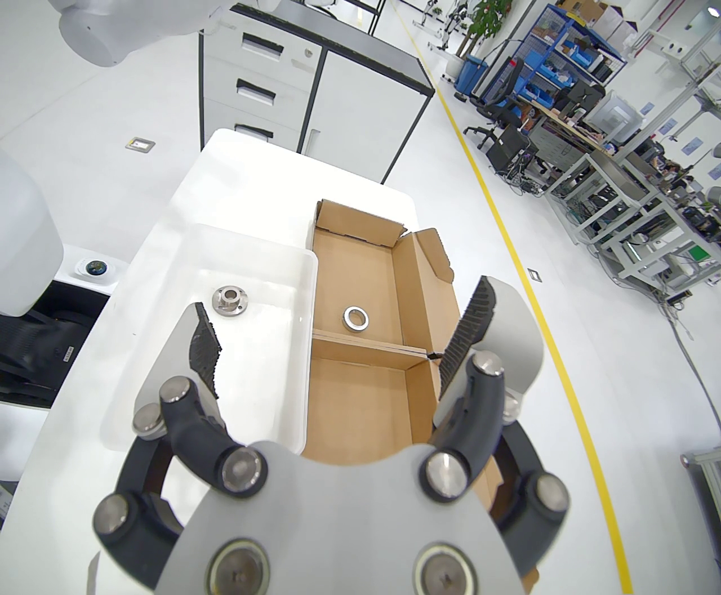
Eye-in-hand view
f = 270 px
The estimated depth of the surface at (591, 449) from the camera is 1421 millimeters.
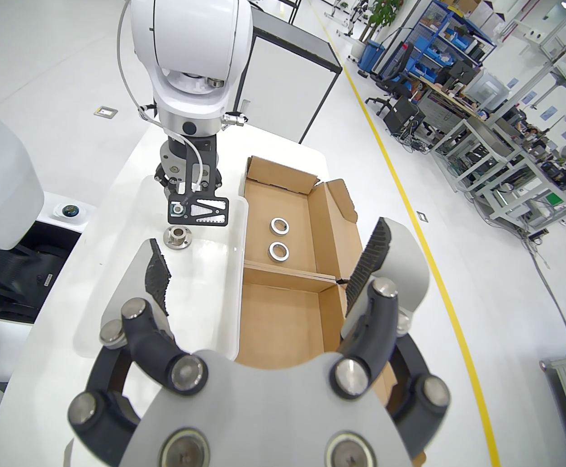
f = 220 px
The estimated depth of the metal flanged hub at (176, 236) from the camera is 416 millimeters.
